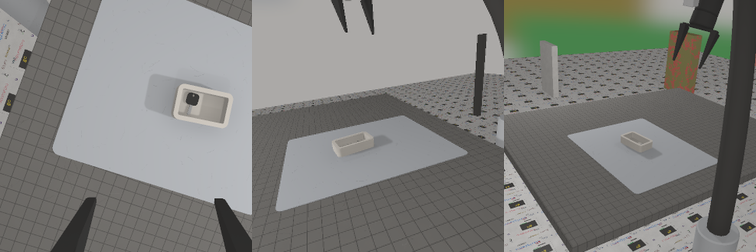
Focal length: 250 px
Looking at the spot at x=57, y=237 and the spot at x=12, y=57, the camera sits closer to the spot at x=57, y=237.
The estimated depth of the tray at x=205, y=106 from the camera is forty-three centimetres.
Measured from the camera, the key at x=191, y=101 is forty-three centimetres away.
